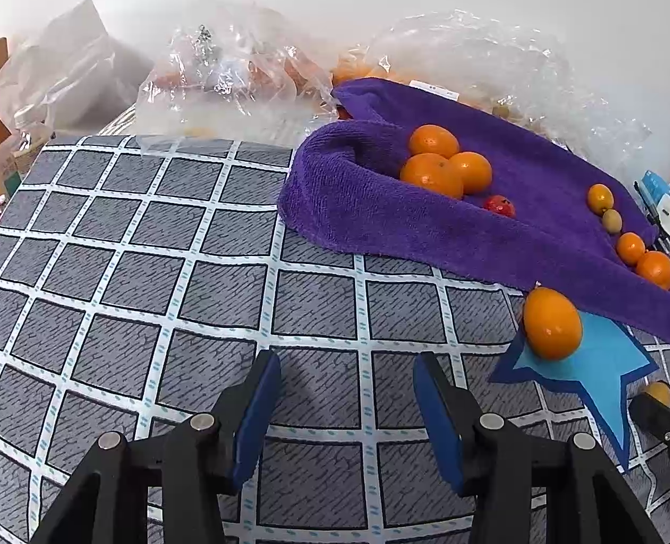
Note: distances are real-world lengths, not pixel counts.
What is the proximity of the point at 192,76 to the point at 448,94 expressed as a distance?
261mm

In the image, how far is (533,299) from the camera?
0.475ft

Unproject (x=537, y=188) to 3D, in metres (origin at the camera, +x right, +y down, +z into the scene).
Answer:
(0.190, -0.080, 0.261)

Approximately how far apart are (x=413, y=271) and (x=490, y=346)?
56 mm

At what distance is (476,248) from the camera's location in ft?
0.523

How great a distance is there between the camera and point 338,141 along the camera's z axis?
0.162 meters

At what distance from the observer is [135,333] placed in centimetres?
11.9

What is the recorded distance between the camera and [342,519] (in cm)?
8.6

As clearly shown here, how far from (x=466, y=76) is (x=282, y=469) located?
42.8 centimetres

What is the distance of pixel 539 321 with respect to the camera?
134 millimetres

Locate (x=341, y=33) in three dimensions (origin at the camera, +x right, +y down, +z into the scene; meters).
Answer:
(0.005, -0.321, 0.356)

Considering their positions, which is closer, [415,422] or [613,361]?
[415,422]

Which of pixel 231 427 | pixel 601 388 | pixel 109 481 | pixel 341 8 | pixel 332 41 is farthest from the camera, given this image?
pixel 332 41

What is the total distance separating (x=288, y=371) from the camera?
12.1 centimetres

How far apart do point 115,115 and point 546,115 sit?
58.2cm

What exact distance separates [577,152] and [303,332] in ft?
1.311

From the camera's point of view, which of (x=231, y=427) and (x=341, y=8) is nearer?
(x=231, y=427)

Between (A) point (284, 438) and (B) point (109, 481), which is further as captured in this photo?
(A) point (284, 438)

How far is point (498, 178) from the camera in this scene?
9.95 inches

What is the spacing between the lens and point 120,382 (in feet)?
0.340

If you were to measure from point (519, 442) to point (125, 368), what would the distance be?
13.6cm

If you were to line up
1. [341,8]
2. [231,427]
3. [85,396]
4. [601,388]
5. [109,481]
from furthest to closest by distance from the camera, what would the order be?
1. [341,8]
2. [601,388]
3. [85,396]
4. [231,427]
5. [109,481]

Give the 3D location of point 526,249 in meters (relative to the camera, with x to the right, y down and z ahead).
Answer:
(0.103, -0.012, 0.154)
